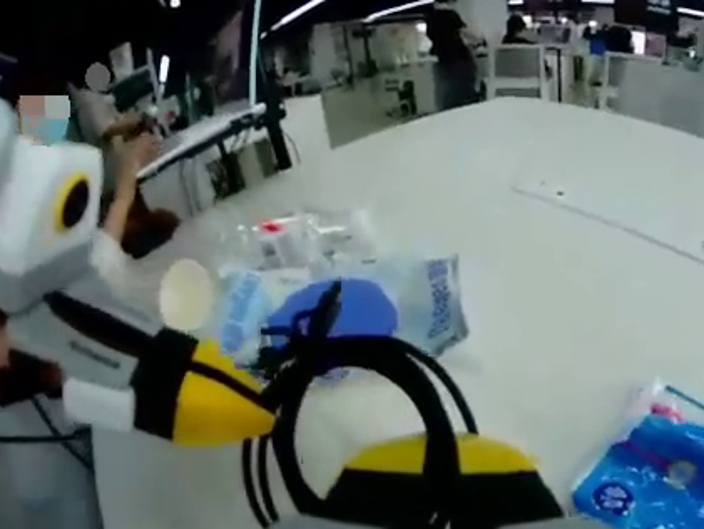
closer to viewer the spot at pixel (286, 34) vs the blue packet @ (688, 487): The blue packet @ (688, 487).
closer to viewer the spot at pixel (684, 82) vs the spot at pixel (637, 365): The spot at pixel (637, 365).
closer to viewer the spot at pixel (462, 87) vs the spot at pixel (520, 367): The spot at pixel (520, 367).
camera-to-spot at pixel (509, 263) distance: 29 cm.
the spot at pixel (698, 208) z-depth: 28 cm.
